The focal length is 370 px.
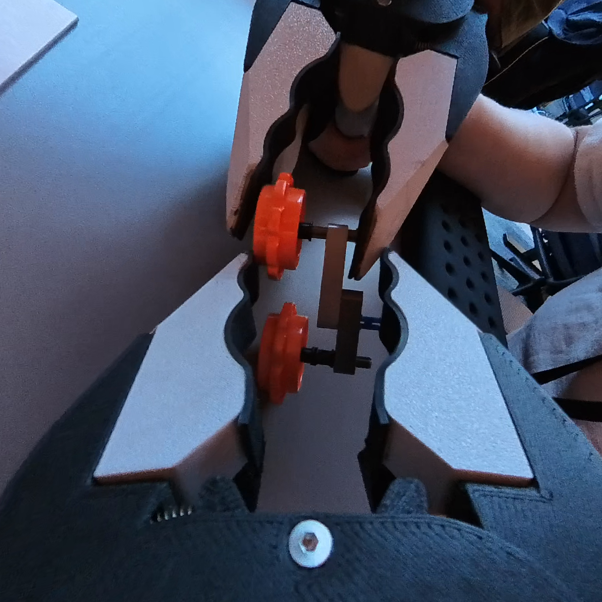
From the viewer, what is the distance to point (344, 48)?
16.5 cm

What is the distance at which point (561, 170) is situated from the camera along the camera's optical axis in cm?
32.0

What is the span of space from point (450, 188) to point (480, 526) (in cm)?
30.3

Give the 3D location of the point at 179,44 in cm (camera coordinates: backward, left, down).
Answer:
(-20.3, 6.7, -14.4)

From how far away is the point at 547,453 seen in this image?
64mm

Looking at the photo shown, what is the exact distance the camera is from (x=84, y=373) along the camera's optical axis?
0.399 ft

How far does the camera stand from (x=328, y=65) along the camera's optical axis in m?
0.14

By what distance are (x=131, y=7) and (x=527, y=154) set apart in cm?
31.1

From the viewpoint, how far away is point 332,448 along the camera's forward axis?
0.17m

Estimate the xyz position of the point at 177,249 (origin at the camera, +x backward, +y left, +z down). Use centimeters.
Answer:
(-15.6, 5.1, -2.2)

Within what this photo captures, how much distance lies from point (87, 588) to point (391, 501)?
0.04 meters

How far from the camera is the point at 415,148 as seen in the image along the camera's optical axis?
0.13m

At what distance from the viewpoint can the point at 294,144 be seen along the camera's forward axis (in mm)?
175

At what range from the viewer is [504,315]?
1.682 ft

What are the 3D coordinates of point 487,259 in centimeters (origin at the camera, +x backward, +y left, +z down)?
(-29.3, -15.5, -3.5)
